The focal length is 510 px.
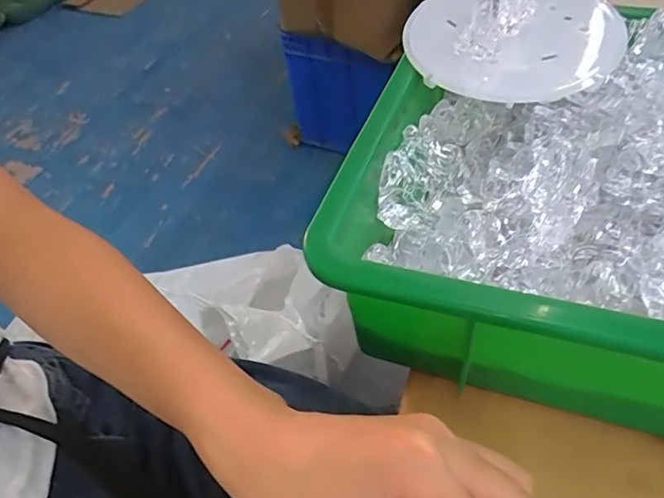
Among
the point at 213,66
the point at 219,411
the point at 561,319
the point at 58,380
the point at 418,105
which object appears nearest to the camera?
the point at 561,319

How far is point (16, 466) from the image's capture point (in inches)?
11.99

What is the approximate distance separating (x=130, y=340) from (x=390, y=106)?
188 mm

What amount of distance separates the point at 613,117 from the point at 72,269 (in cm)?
31.4

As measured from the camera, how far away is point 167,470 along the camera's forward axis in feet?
1.162

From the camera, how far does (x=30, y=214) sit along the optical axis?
0.302 m

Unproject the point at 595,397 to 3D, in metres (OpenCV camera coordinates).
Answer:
(0.125, 0.070, 0.237)

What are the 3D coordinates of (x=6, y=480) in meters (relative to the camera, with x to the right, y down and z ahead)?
(-0.182, 0.130, 0.296)

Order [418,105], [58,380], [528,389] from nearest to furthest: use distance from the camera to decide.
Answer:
[528,389]
[418,105]
[58,380]

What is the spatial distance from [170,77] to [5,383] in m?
1.984

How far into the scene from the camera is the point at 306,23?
1.353 meters

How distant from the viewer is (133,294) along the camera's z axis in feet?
0.936

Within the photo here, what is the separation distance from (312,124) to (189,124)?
48.3cm

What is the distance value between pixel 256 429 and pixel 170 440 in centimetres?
19.5

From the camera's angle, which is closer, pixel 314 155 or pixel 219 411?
pixel 219 411

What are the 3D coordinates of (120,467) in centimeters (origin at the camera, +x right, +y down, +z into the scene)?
(-13.9, 14.4, 34.5)

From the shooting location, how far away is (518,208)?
27.9cm

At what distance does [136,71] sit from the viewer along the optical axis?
218.3 cm

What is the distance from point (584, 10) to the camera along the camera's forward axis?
1.032 feet

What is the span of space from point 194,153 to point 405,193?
1.552 m

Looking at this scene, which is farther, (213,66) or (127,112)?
(213,66)

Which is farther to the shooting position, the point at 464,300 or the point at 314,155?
the point at 314,155

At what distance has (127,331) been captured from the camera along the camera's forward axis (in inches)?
10.15
